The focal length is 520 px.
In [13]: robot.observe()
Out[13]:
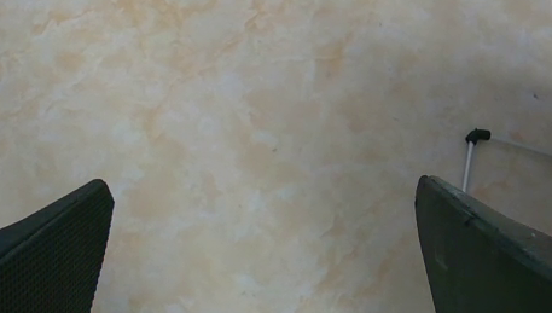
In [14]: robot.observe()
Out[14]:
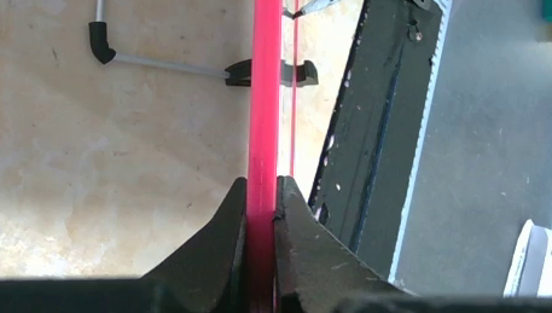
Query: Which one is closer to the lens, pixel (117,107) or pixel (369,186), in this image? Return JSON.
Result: {"answer": "pixel (117,107)"}
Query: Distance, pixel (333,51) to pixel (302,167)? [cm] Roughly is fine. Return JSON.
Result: {"answer_cm": 11}
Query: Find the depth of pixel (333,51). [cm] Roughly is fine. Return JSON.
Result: {"answer_cm": 47}
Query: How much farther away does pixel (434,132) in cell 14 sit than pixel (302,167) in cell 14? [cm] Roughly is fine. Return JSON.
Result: {"answer_cm": 13}
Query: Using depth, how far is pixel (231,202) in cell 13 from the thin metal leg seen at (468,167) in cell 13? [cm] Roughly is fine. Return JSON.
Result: {"answer_cm": 24}
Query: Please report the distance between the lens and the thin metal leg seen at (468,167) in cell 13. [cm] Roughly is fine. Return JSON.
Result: {"answer_cm": 52}
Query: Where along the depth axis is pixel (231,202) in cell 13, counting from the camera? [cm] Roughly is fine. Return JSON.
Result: {"answer_cm": 49}
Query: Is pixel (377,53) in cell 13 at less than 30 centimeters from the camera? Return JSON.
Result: {"answer": false}
